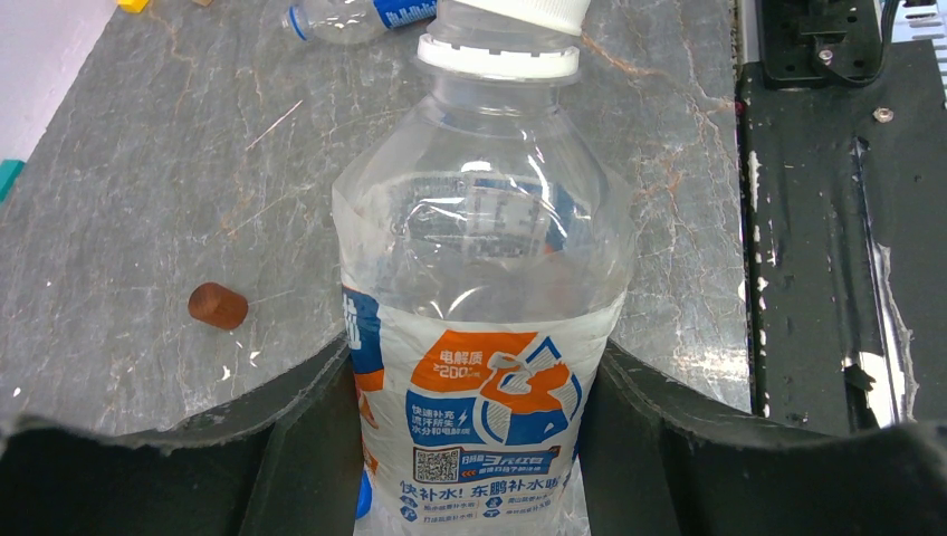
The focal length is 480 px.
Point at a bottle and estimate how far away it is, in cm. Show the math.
Location: (336, 21)
Edges: (281, 22), (411, 22)
Apparent size = 411 - 281 = 130 px
True size ≈ 12.0 cm
Distance = focal length · true size / apparent size = 480 · 12.0 / 130 = 44.3 cm
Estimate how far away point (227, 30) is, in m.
0.525
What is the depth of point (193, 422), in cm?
7.4
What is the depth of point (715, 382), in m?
0.272
